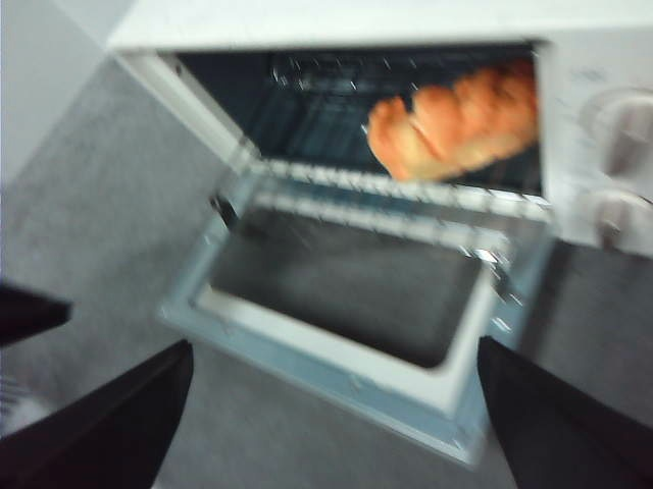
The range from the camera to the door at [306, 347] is 0.33 m.
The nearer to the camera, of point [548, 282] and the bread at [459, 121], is the bread at [459, 121].
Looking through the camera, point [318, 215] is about 0.43 m away.
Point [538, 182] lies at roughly 0.29 m from the camera.
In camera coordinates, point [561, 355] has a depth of 0.30 m.
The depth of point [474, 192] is 0.31 m.
